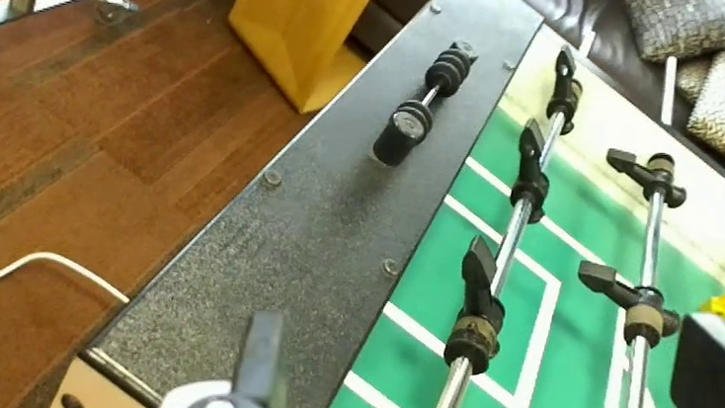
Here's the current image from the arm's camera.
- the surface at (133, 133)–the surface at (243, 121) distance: 0.38 m
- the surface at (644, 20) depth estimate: 2.90 m
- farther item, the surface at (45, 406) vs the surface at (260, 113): the surface at (260, 113)
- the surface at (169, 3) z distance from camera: 2.39 m
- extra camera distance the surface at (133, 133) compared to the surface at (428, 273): 1.21 m
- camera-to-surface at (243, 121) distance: 2.22 m
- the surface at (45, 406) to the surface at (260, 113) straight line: 1.20 m
